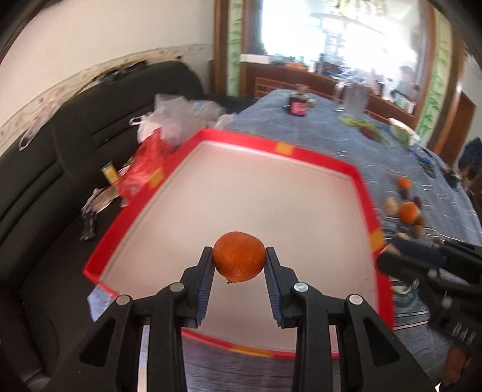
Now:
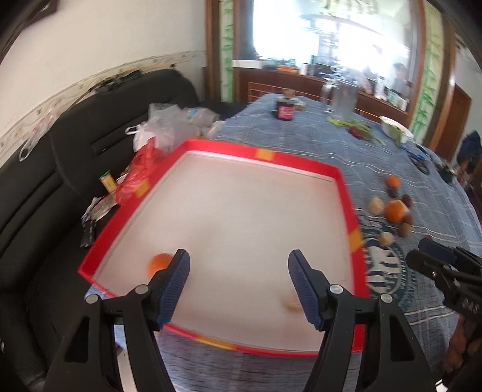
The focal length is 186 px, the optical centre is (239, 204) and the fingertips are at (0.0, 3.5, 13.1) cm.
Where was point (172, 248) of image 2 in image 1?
[189, 245]
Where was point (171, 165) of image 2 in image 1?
[186, 155]
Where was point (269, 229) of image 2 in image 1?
[291, 227]
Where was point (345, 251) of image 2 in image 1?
[366, 251]
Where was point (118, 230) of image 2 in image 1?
[129, 224]
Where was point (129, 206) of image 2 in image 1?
[141, 198]
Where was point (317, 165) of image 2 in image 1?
[335, 163]
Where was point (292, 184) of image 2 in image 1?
[311, 181]
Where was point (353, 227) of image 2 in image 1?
[374, 227]
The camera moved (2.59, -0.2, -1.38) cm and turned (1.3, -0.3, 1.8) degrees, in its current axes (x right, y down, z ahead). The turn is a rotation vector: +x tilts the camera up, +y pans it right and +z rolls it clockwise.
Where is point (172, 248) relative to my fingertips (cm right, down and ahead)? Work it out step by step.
In image 1: (189, 245)
Lens distortion: too large to triangulate
Depth: about 17.5 cm
Right of the camera: about -6.7 cm
Down from the camera: about 4.5 cm
Offset = (right, down, depth) - fingertips = (-6.7, 4.5, 17.5) - (0.0, 3.5, 13.1) = (-6.7, 1.0, 4.4) cm
Between the fingers? no
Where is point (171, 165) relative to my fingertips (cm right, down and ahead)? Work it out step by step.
In image 1: (186, 155)
Lens distortion: too large to triangulate
Depth: about 25.9 cm
Right of the camera: about -10.1 cm
Down from the camera: about -5.8 cm
Offset = (right, down, depth) - fingertips = (-10.1, -5.8, 25.9) - (0.0, 3.5, 13.1) = (-10.1, -9.3, 12.8) cm
Between the fingers? no
